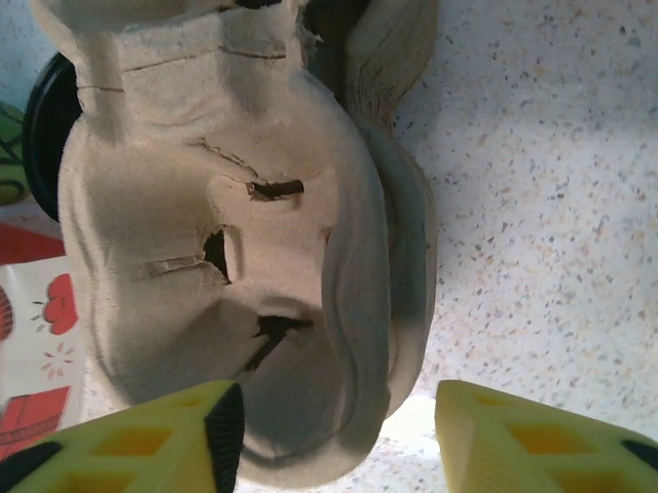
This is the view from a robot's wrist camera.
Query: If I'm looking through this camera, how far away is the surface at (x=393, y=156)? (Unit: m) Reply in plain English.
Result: Along the camera's viewing axis, the surface at (x=393, y=156) is 0.098 m out.
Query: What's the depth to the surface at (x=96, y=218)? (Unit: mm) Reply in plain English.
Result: The distance from the camera to the surface at (x=96, y=218) is 120 mm.
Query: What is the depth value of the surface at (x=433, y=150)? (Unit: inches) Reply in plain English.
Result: The estimated depth of the surface at (x=433, y=150) from the camera is 7.8 in.
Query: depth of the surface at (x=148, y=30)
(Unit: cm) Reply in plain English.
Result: The estimated depth of the surface at (x=148, y=30) from the camera is 9.3 cm.
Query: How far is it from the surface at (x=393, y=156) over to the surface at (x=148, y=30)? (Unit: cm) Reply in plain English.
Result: The straight-line distance between the surface at (x=393, y=156) and the surface at (x=148, y=30) is 6.5 cm.
